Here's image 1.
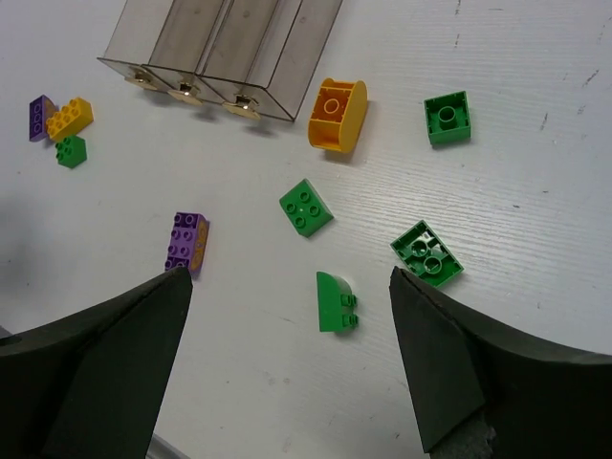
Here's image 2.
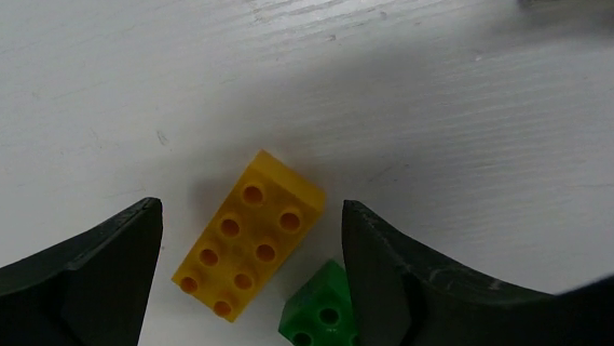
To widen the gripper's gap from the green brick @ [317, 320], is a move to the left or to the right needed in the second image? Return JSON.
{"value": "left"}
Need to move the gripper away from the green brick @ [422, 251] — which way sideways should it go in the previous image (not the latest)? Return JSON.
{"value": "left"}
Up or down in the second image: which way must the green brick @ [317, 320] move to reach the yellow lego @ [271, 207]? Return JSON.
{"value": "up"}
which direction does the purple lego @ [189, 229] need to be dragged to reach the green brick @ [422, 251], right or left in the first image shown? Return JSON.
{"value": "right"}
